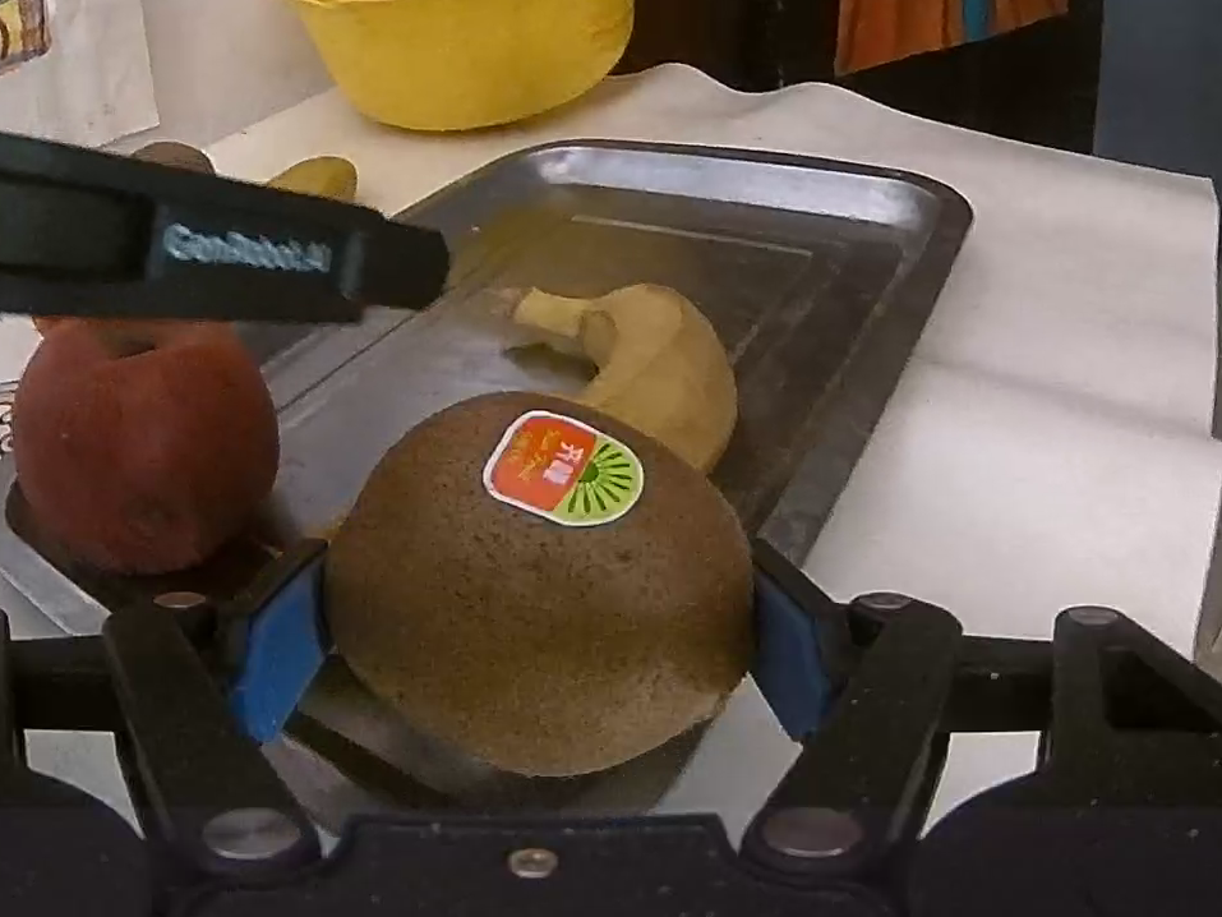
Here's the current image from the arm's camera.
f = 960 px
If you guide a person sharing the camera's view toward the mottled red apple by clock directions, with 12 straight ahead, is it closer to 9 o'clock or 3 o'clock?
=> 9 o'clock
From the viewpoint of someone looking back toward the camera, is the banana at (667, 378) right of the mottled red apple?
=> no
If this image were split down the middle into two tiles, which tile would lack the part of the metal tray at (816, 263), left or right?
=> left
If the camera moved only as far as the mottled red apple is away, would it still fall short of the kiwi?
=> no
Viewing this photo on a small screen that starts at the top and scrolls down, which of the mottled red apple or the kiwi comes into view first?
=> the mottled red apple
